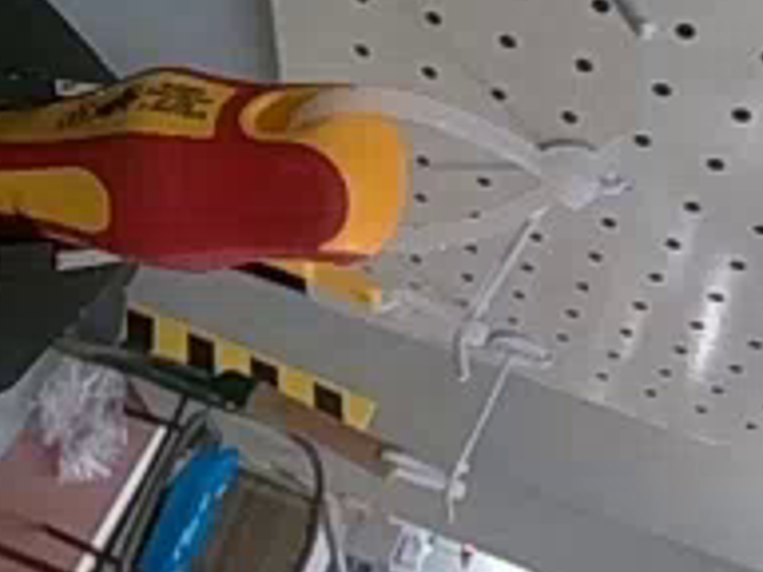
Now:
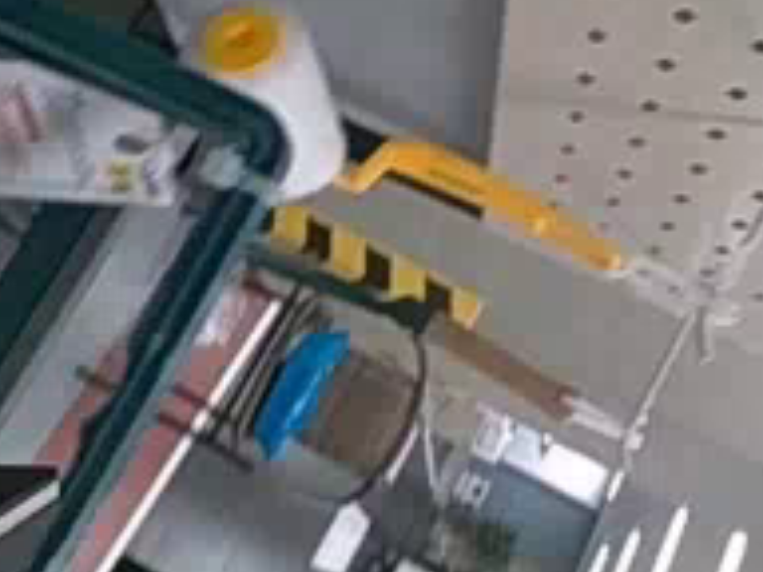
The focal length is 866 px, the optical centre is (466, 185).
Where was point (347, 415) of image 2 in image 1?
[244, 541]
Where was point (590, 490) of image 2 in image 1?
out of view
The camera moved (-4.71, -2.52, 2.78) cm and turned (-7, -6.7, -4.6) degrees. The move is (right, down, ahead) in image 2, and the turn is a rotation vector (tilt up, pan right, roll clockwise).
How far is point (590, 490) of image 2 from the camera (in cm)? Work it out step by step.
In image 1: out of view, so can't triangulate
Estimated depth ~ 376.4 cm
